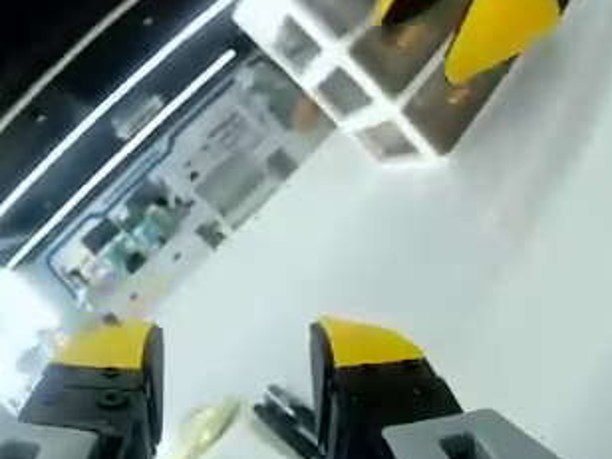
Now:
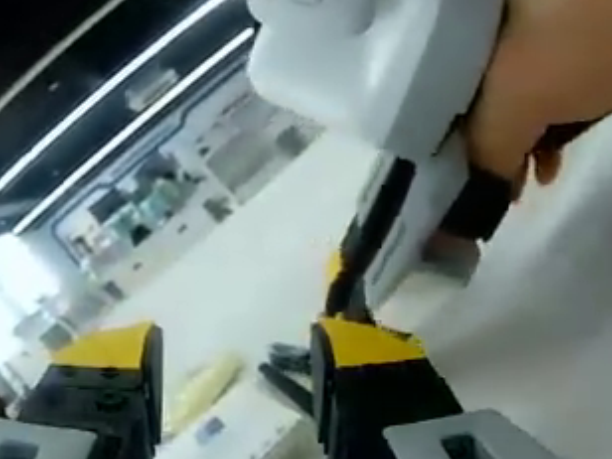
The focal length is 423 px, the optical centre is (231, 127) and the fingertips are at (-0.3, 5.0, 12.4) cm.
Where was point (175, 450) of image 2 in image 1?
out of view
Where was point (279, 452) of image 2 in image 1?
out of view
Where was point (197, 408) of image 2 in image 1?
[196, 449]
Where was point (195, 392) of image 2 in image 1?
[195, 432]
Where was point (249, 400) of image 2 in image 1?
[245, 443]
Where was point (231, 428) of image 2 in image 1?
out of view
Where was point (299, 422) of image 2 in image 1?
out of view
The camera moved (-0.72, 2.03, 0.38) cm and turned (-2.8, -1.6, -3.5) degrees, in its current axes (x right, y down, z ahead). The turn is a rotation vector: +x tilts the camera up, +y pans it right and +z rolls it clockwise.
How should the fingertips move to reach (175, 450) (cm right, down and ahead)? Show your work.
Same point in image 1: out of view, so can't triangulate
Depth by eye ≈ 17.7 cm
Right of the camera ≈ -3.0 cm
Down from the camera ≈ 17.3 cm
From the fingertips = (right, down, depth) − fingertips = (-3.0, 17.3, 17.7) − (-0.3, 5.0, 12.4) = (-2.7, 12.3, 5.3) cm
If I closed now, would that point be between the fingertips? no
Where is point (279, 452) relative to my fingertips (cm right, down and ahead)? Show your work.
Same point in image 1: out of view, so can't triangulate
Depth by eye ≈ 13.5 cm
Right of the camera ≈ 2.0 cm
Down from the camera ≈ 13.3 cm
From the fingertips = (right, down, depth) − fingertips = (2.0, 13.3, 13.5) − (-0.3, 5.0, 12.4) = (2.3, 8.3, 1.1) cm
If I closed now, would that point be between the fingertips? no
